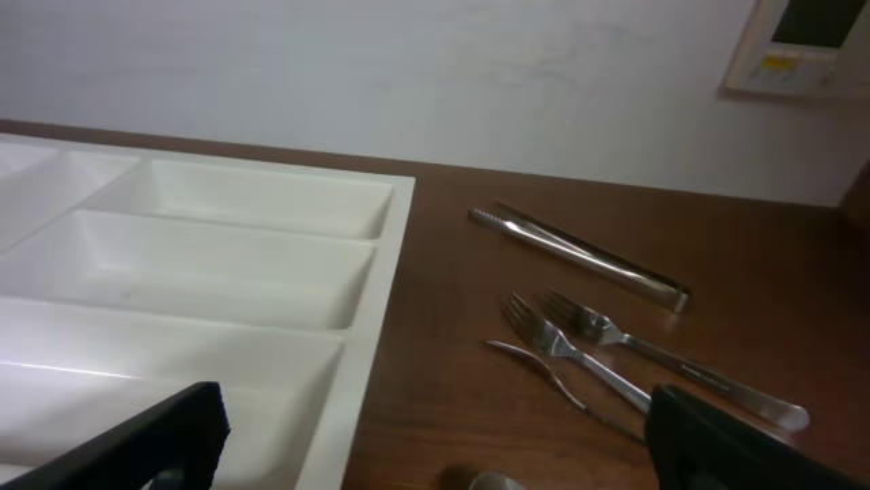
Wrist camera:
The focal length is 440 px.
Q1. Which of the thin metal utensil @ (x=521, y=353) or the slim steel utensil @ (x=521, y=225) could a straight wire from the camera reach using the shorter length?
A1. The thin metal utensil

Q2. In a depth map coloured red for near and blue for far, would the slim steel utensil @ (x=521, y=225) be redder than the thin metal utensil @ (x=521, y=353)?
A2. No

